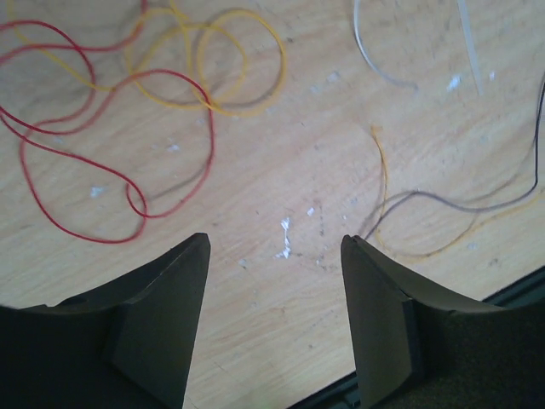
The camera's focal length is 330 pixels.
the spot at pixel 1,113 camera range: 22 centimeters
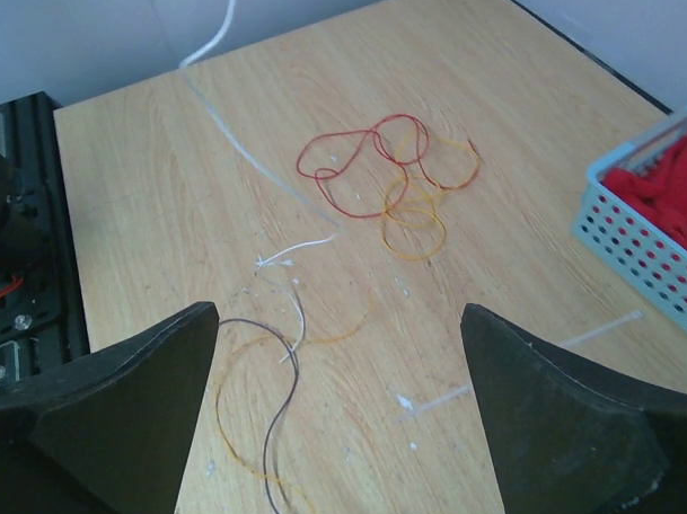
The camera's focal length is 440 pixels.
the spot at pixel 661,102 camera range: 56 centimeters
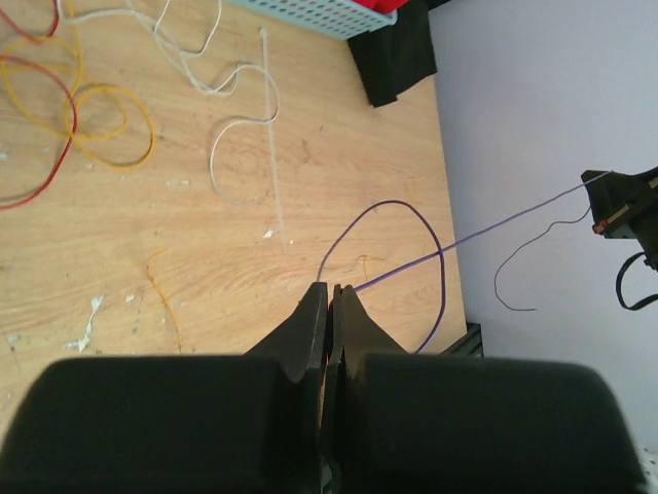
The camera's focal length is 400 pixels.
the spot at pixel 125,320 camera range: 30 centimeters
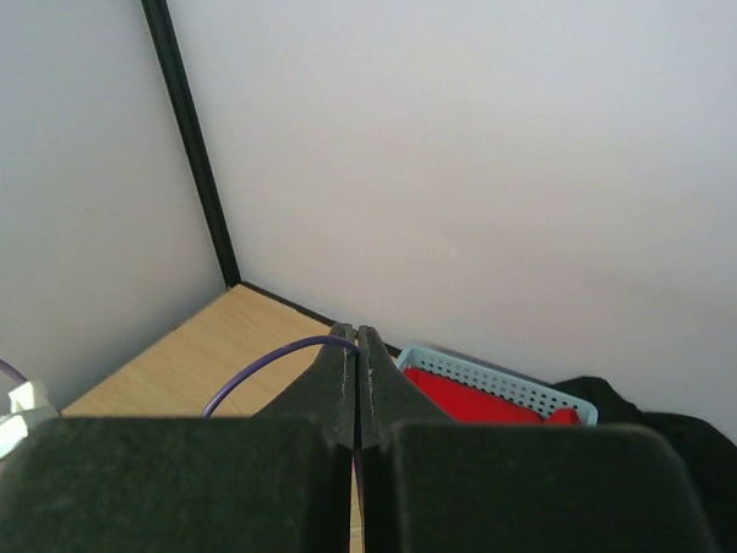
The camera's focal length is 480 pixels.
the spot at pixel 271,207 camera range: 90 centimeters
